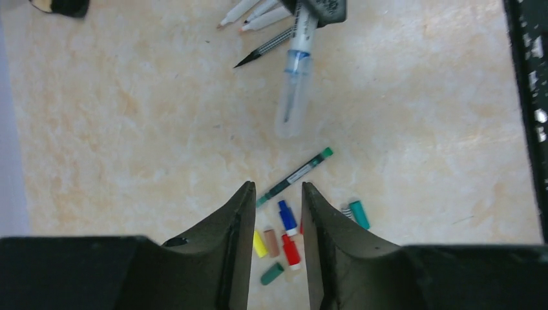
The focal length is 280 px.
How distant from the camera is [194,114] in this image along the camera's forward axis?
36.0 centimetres

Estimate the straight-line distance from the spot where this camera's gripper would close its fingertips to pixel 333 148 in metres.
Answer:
0.17

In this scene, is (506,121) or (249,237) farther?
(506,121)

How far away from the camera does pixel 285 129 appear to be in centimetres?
13.8

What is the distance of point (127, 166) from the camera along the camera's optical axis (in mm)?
399

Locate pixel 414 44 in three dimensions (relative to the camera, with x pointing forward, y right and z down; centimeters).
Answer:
(27.6, 13.6, -11.0)

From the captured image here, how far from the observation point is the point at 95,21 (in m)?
0.41

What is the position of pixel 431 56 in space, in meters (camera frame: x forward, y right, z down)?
(0.272, 0.150, -0.097)

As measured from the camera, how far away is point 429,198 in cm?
27.6

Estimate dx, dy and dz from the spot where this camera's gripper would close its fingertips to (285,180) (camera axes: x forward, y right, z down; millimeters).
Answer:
(168, 8, 10)

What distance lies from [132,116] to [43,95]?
0.628 feet

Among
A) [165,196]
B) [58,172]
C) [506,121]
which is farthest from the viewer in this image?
[58,172]

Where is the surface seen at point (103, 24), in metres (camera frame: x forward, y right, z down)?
(0.406, -0.258, -0.192)

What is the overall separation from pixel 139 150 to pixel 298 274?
0.27 m

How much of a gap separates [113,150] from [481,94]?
459 mm

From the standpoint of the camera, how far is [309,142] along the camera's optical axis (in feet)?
1.03

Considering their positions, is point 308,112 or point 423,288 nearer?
point 423,288

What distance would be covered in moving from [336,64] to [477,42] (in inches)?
5.18

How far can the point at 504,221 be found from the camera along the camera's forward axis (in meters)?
0.26

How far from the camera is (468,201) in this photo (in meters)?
0.27

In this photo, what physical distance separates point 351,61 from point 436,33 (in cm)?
8.3

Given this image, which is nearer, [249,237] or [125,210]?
[249,237]

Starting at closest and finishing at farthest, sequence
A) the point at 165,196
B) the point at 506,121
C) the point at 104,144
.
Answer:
1. the point at 506,121
2. the point at 165,196
3. the point at 104,144

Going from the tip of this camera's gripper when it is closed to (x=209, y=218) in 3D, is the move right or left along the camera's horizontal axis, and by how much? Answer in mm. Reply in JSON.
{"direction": "left", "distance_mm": 24}

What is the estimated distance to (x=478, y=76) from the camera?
0.853ft

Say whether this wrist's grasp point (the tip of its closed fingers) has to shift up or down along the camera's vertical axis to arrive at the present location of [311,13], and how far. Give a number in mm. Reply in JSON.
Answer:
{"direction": "up", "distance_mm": 84}

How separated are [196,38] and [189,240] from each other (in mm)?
339
